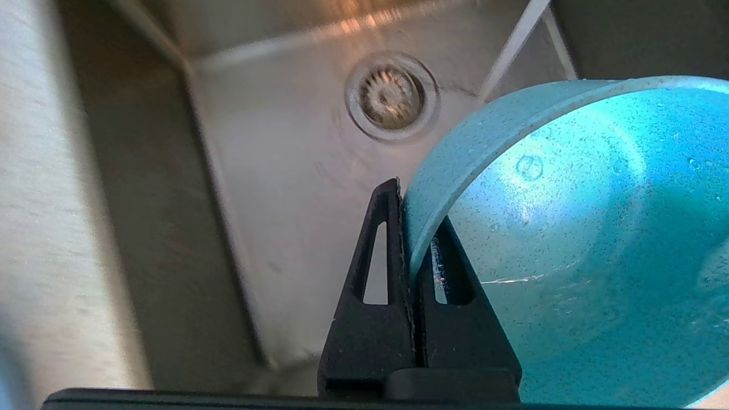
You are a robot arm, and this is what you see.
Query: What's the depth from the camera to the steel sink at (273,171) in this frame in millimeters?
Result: I'd estimate 453 millimetres.
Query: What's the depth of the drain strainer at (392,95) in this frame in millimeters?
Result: I'd estimate 474 millimetres.
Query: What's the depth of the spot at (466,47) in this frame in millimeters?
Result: I'd estimate 486 millimetres.
